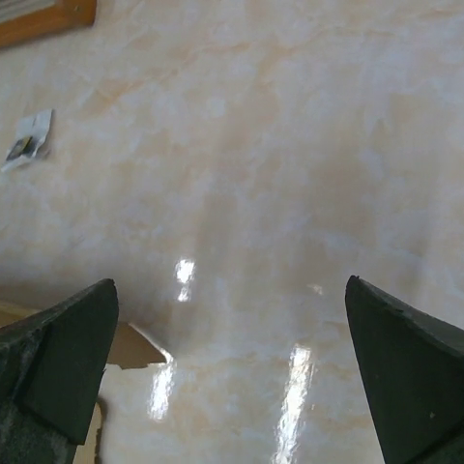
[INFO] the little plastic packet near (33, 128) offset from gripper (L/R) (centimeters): 20.7 to the left
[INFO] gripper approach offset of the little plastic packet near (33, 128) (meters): 0.247
